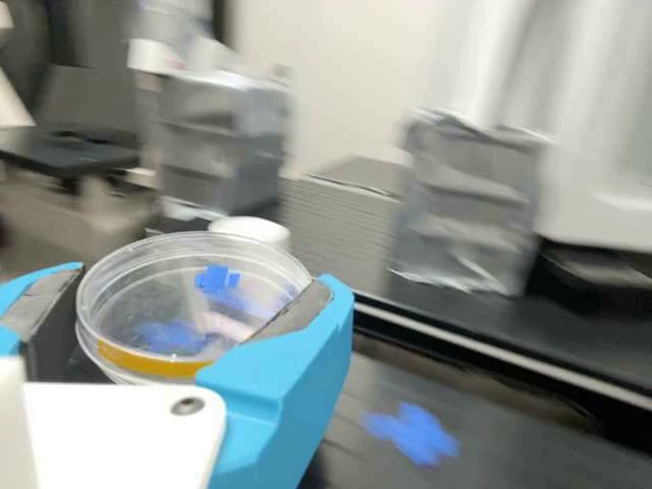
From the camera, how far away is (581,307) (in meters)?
0.312

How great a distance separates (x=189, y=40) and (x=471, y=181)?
0.866 ft

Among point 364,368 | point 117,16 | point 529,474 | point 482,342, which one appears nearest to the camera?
point 529,474

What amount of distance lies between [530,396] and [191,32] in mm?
375

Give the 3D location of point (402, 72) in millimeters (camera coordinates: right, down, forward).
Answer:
(161, -382, 991)

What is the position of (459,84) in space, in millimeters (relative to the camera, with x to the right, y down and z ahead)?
(89, -110, 306)

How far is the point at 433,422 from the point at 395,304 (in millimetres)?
102

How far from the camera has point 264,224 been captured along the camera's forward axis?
0.276 m

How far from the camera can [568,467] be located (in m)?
0.184

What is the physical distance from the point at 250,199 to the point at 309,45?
29.95 inches

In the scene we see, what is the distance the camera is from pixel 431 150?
0.297 m

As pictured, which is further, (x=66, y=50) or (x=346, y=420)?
(x=66, y=50)

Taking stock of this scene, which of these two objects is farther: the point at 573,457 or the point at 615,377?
the point at 615,377

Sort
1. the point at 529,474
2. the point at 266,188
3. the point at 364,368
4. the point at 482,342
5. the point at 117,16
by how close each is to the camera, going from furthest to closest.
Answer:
the point at 117,16 → the point at 266,188 → the point at 482,342 → the point at 364,368 → the point at 529,474

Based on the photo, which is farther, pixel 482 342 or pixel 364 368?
pixel 482 342

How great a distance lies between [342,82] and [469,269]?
0.833 metres

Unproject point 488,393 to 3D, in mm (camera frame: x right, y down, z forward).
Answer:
(93, 88, 264)

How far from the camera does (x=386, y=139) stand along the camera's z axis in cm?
105.0

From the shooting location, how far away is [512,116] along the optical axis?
1.211ft

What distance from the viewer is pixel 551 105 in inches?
12.74

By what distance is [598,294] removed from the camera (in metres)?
0.308

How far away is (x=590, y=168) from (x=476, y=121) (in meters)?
0.093

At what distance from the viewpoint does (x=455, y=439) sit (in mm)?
193
